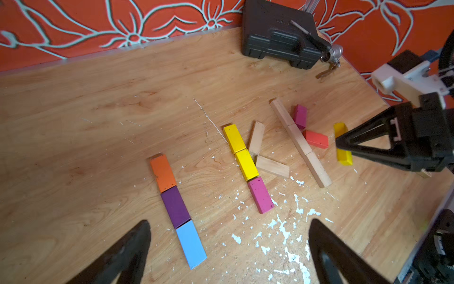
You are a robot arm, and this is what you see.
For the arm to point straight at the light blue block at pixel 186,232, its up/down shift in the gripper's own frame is 16.3 centimetres down.
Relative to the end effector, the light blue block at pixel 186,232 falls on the left.
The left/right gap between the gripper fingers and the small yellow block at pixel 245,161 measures 3.2 centimetres right.
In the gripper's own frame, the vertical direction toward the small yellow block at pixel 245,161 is down.
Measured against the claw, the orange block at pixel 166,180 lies left.
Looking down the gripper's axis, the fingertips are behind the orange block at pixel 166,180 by 16.1 centimetres.
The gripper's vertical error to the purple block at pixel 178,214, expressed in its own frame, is 14.5 centimetres down.
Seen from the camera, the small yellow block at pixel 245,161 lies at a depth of 33.4 centimetres.
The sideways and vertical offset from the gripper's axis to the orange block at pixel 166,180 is 11.5 centimetres left and 10.8 centimetres down.
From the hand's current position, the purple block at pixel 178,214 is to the left.
